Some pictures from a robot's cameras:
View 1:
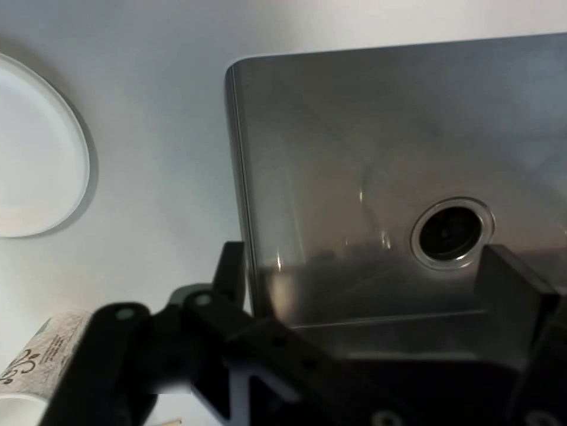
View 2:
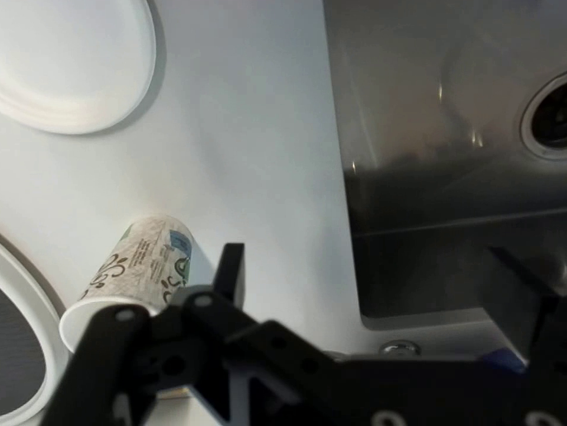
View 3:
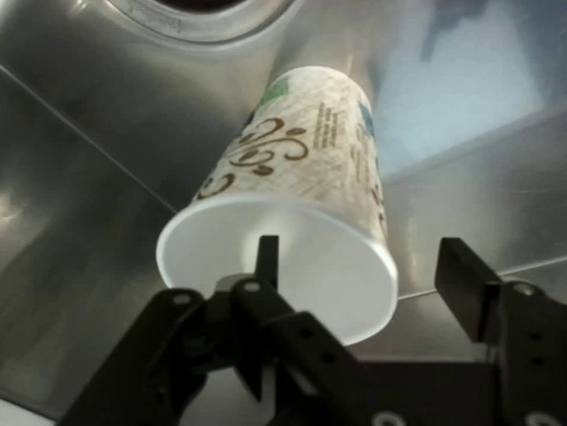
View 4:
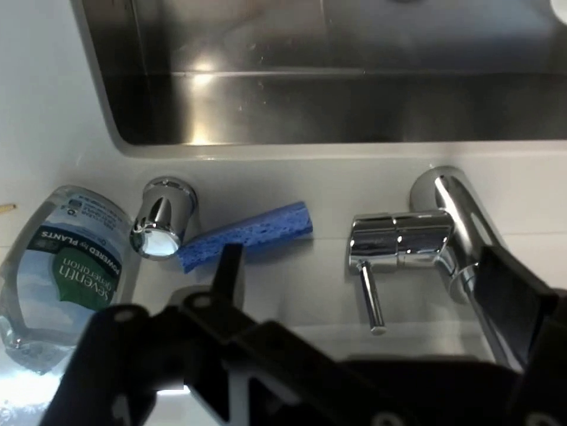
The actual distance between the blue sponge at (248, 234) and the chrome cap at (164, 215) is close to 7.1 cm.
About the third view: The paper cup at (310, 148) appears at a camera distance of 15.9 cm.
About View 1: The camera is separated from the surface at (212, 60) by 32.6 cm.
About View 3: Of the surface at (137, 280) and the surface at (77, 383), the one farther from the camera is the surface at (137, 280).
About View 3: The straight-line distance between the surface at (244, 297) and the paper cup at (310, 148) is 6.6 cm.
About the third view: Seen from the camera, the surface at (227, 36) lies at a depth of 21.9 cm.
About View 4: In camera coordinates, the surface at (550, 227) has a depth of 44.5 cm.
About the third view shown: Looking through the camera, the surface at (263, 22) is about 21.2 cm away.
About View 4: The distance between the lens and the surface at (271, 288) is 38.8 cm.
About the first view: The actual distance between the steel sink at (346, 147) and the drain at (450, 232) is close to 20.9 cm.
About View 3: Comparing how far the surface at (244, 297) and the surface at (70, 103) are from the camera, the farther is the surface at (70, 103).
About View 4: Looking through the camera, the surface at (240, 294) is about 14.0 cm away.
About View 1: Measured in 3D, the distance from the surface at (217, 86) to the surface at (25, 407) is 28.5 cm.
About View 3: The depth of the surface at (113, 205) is 27.8 cm.
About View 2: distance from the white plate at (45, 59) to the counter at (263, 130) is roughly 16.4 cm
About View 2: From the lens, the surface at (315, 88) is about 31.7 cm away.
